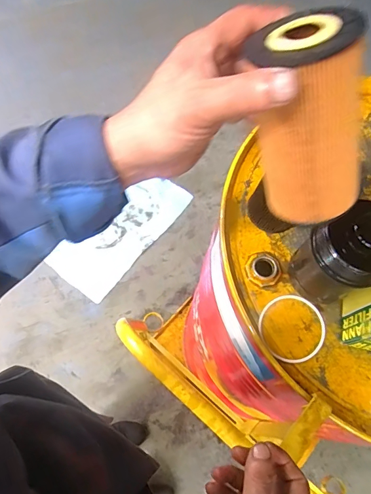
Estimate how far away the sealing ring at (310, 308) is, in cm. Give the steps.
Edge pixels: (291, 294), (291, 364)
Physical span ≈ 9.0 cm
Apparent span = 364 - 294 = 70 px
Focal length ≈ 380 px
Distance = focal length · physical span / apparent span = 380 · 9.0 / 70 = 48.9 cm
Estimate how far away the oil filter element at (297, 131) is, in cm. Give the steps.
Edge pixels: (305, 10), (295, 224)
Physical span ≈ 14.9 cm
Apparent span = √((305 - 295)² + (224 - 10)²) = 214 px
Distance = focal length · physical span / apparent span = 380 · 14.9 / 214 = 26.5 cm
